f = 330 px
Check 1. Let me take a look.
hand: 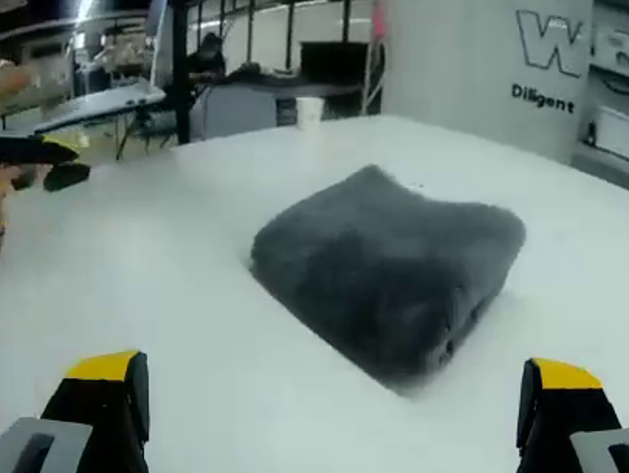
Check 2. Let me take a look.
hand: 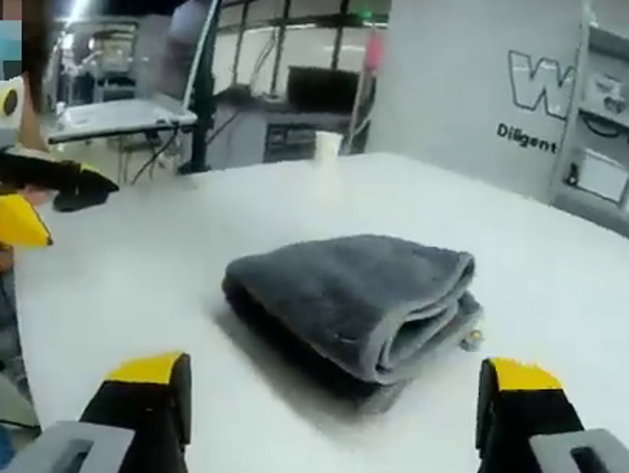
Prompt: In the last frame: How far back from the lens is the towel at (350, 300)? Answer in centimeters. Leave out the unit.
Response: 20.3

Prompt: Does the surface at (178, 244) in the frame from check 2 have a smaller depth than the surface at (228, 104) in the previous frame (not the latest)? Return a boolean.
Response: True

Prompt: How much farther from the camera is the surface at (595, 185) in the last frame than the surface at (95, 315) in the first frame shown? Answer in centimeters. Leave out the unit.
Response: 136.5

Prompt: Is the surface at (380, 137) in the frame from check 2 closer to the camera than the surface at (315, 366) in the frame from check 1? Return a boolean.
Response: False

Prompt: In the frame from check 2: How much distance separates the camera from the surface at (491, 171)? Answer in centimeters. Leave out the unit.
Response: 241.1

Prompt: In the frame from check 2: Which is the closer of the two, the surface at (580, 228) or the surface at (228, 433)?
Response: surface at (228, 433)

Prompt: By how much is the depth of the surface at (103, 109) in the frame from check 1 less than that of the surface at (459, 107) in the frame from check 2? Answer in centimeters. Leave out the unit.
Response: 195.6

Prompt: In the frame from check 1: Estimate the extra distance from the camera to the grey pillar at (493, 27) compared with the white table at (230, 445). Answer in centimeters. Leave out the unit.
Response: 176.2

